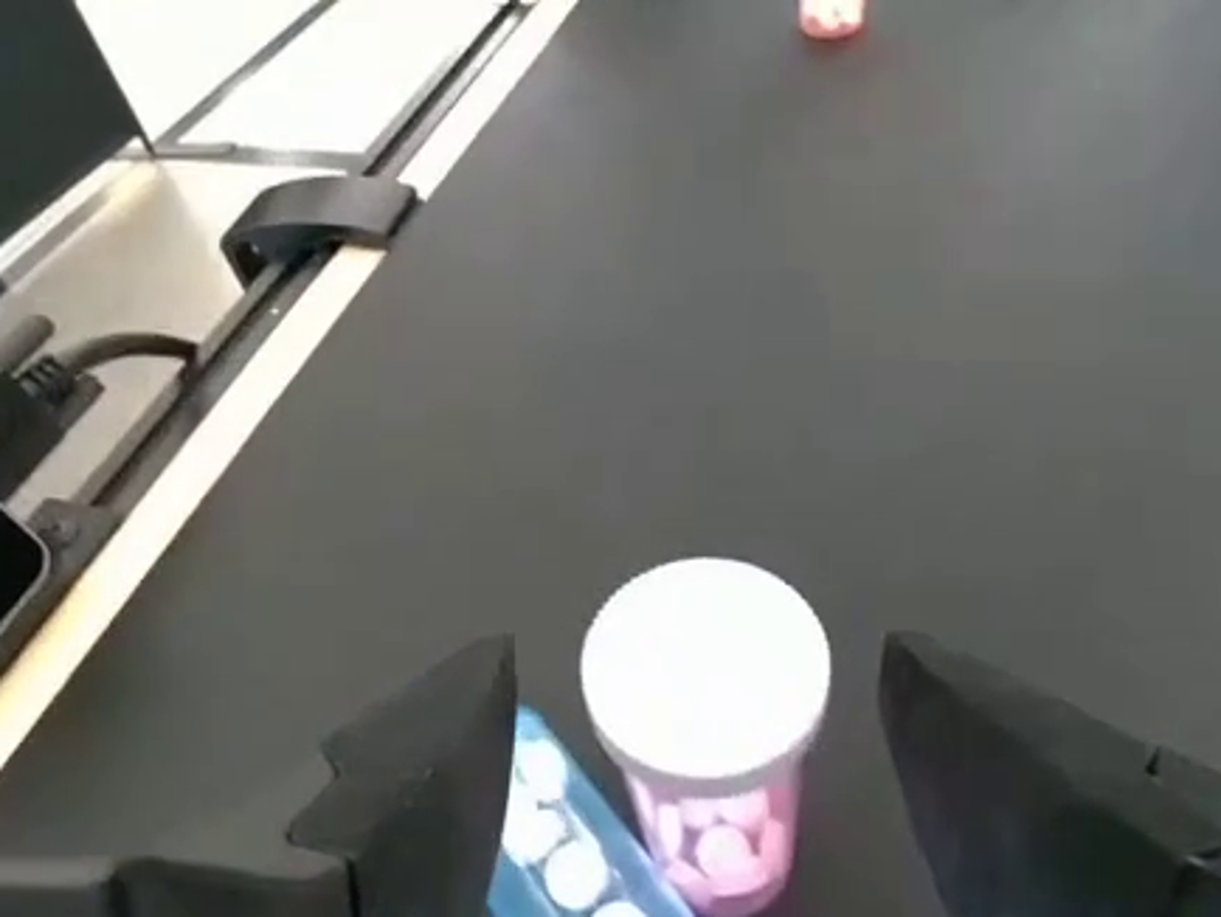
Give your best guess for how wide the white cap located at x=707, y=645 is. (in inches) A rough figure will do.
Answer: 1 inch
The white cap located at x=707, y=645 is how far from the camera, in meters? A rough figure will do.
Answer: 0.10 meters
